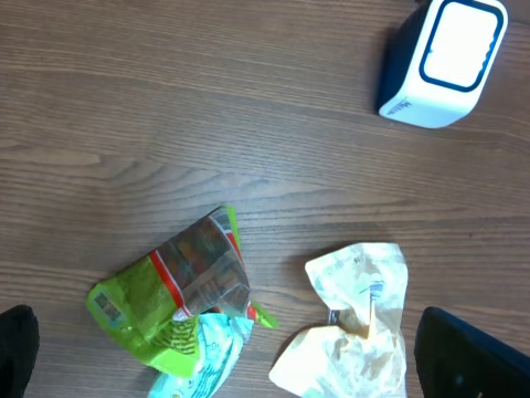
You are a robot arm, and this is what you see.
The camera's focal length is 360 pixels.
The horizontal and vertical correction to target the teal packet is 0.002 m to the right and 0.190 m down.
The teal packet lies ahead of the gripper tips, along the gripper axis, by 0.181 m.
